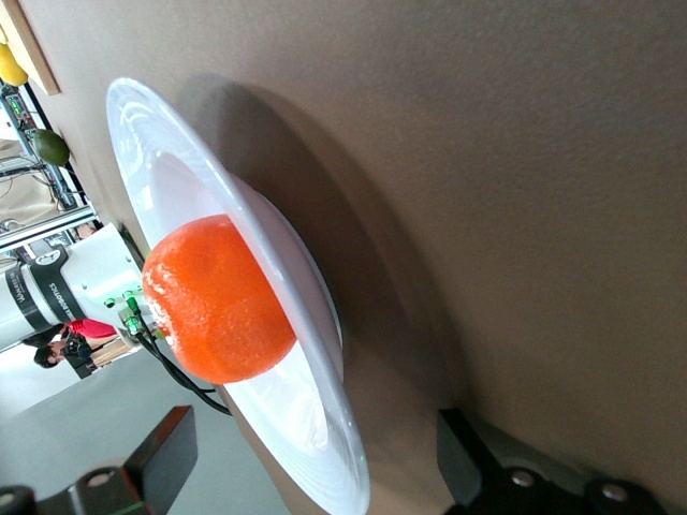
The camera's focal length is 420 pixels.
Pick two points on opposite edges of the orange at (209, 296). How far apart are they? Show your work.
True size ~ 6.6 cm
Opposite edges: (174, 230), (252, 376)
Apparent size = sqrt((252 - 174)**2 + (376 - 230)**2) = 166 px
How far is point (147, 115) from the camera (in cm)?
16.2
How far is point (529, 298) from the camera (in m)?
0.09
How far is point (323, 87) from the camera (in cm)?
11.9
